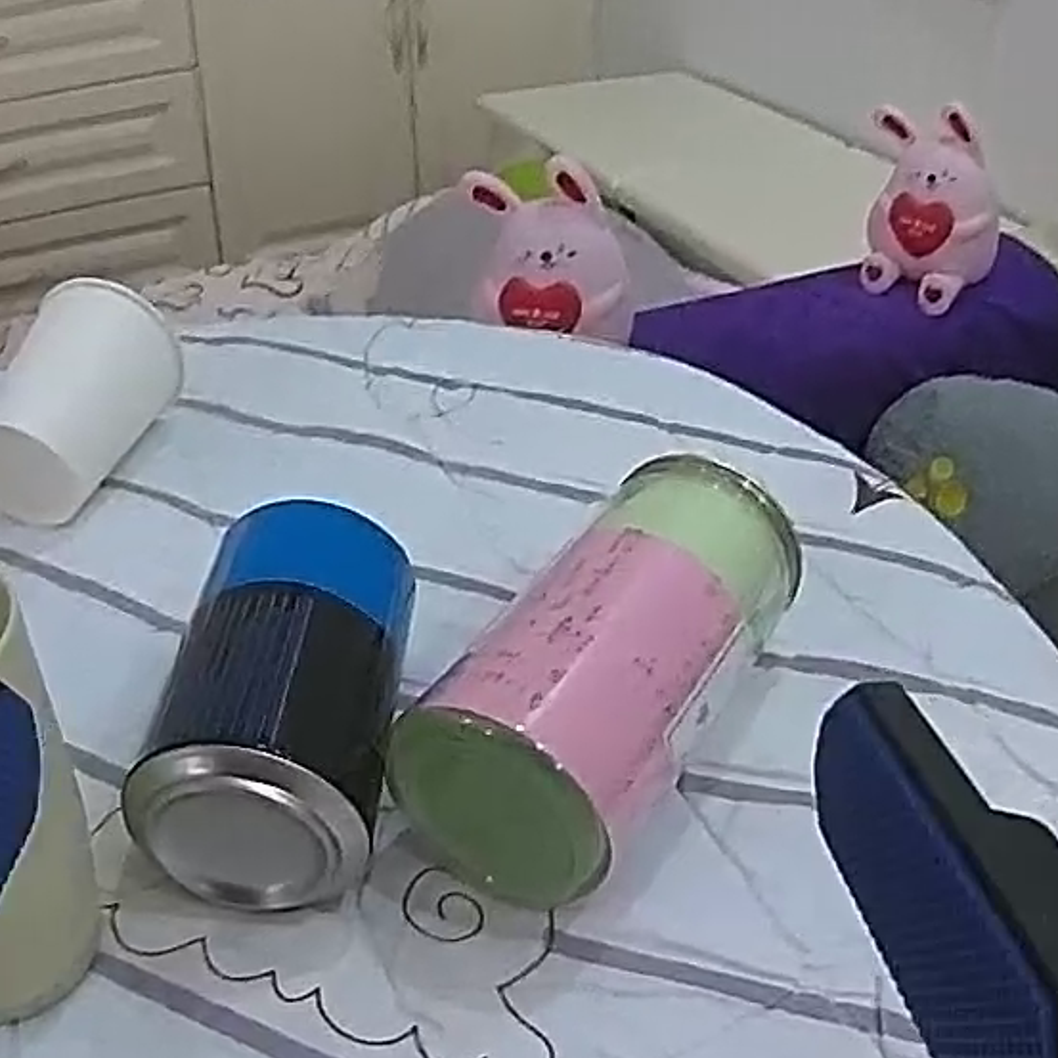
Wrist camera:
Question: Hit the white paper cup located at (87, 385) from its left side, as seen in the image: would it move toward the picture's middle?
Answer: yes

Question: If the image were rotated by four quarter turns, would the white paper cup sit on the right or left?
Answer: left

